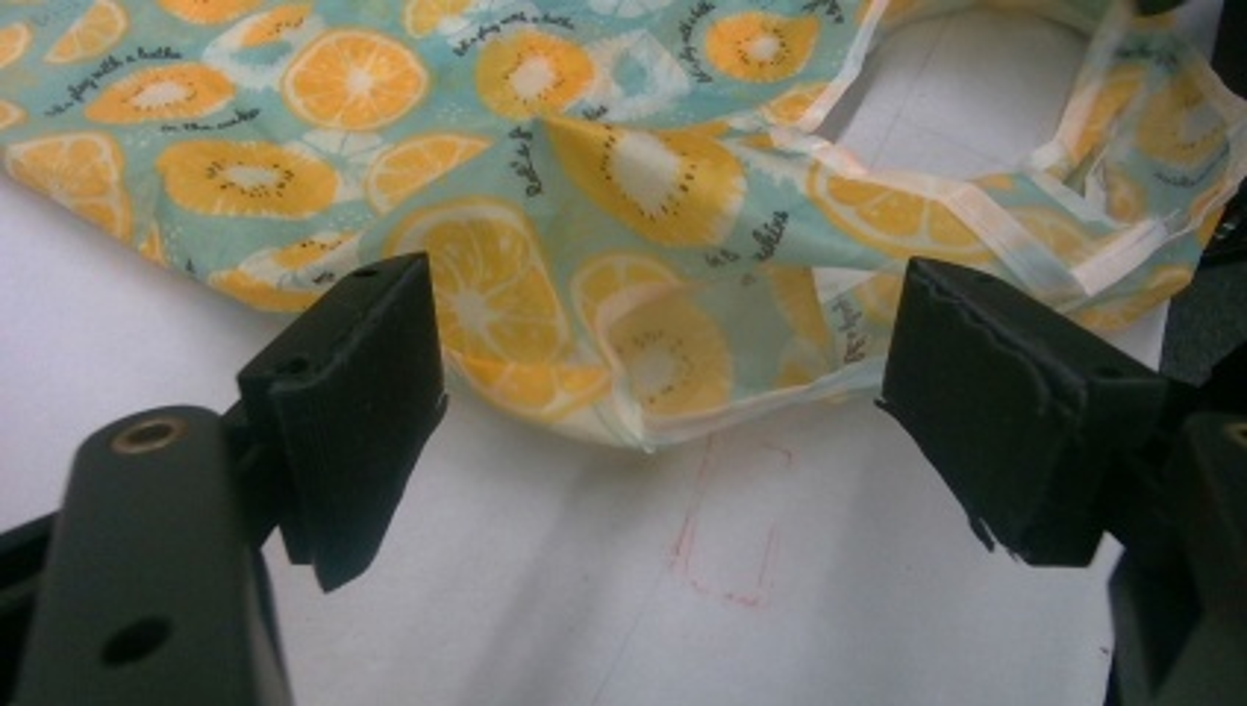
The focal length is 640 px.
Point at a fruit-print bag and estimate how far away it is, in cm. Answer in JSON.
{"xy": [569, 142], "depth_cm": 13.5}
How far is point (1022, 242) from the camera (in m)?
0.15
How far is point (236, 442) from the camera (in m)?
0.07
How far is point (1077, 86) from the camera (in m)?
0.25
